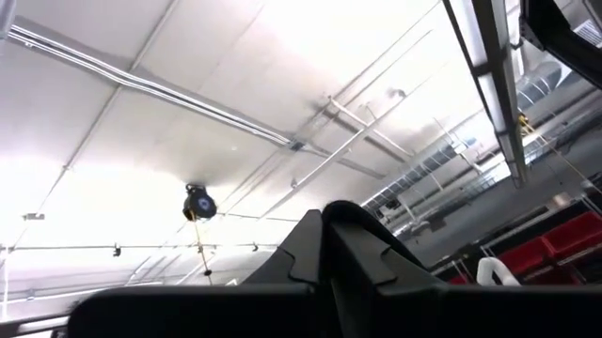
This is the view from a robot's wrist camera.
Pick the nearer of the surface at (127, 40) and the surface at (135, 252). The surface at (127, 40).
Need depth of the surface at (270, 209) from the camera. In centimeters, please. Approximately 378 centimetres.
Depth order question: does the surface at (479, 46) come after the surface at (509, 127) going away from the camera? Write 1 for yes and 0 for no. 0
Give me the depth of the surface at (102, 31). In centimeters, please. Approximately 149 centimetres.
If you measured straight from the surface at (127, 40) to the surface at (270, 209) with a ruler, what would you get, in centimeters? Approximately 255 centimetres.
